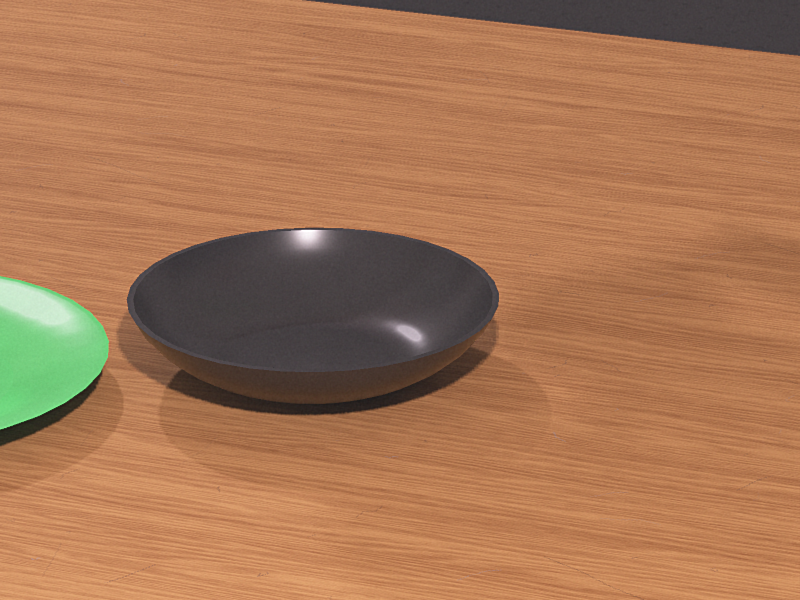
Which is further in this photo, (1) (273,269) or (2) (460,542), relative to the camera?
(1) (273,269)

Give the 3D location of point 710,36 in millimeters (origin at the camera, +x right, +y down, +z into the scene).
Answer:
(369, -313, 4435)

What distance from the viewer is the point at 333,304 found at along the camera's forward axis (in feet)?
5.786

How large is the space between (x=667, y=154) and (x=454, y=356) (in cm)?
34.7

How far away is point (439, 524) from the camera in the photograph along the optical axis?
1567 mm

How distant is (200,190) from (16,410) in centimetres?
30.8

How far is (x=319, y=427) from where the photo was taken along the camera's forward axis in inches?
65.21

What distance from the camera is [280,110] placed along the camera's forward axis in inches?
80.13

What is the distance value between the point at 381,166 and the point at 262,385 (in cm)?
34.0

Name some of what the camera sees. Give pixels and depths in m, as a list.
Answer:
- bowl (313, 312): 1.761 m

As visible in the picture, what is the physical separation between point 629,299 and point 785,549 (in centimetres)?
27.1

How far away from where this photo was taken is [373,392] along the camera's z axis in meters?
1.651

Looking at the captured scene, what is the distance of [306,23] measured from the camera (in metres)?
2.172

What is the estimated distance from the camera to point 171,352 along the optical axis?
1653mm

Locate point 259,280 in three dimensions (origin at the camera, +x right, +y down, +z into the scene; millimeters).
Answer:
(-66, -9, 1767)

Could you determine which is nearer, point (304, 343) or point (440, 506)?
point (440, 506)

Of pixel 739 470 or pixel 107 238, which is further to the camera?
pixel 107 238

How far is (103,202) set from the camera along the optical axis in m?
1.909
